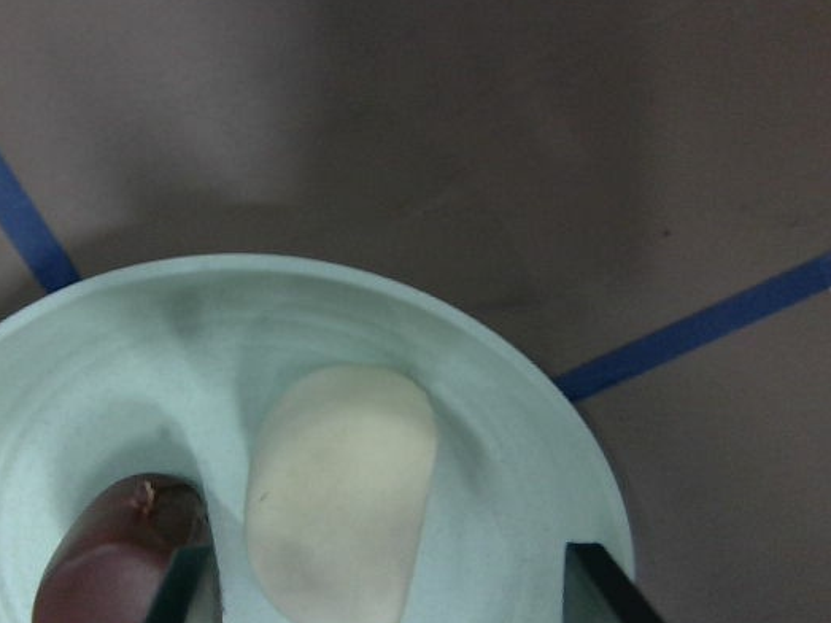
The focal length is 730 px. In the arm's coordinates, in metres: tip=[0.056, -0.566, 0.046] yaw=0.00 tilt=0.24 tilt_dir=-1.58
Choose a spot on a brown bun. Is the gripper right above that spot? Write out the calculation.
Brown bun: pixel (110, 588)
Where the gripper would land: (383, 554)
Error right in the image ≈ -0.063 m
Error up in the image ≈ -0.009 m
Image right, in the arm's axes = (cos(yaw), sin(yaw)) = (cos(0.00), sin(0.00)) = (1.000, 0.000)
Image up, in the arm's axes = (-sin(yaw), cos(yaw)) = (0.000, 1.000)
Move = error right · image right + error up · image up = -0.063 · (1.000, 0.000) + (-0.009) · (0.000, 1.000) = (-0.063, -0.009) m
Target = tip + move = (0.056, -0.566) + (-0.063, -0.009) = (-0.007, -0.575) m
Distance to move = √((-0.063)² + (-0.009)²) = 0.064 m
Lined up (within 0.02 m)? 0.064 ≥ 0.02, so no
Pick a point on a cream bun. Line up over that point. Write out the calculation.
Cream bun: pixel (340, 518)
Where the gripper would land: (383, 554)
Error right in the image ≈ -0.009 m
Error up in the image ≈ 0.009 m
Image right, in the arm's axes = (cos(yaw), sin(yaw)) = (cos(0.00), sin(0.00)) = (1.000, 0.000)
Image up, in the arm's axes = (-sin(yaw), cos(yaw)) = (0.000, 1.000)
Move = error right · image right + error up · image up = -0.009 · (1.000, 0.000) + 0.009 · (0.000, 1.000) = (-0.009, 0.009) m
Target = tip + move = (0.056, -0.566) + (-0.009, 0.009) = (0.047, -0.557) m
Distance to move = √((-0.009)² + 0.009²) = 0.013 m
Lined up already (within 0.02 m)? 0.013 < 0.02, so yes
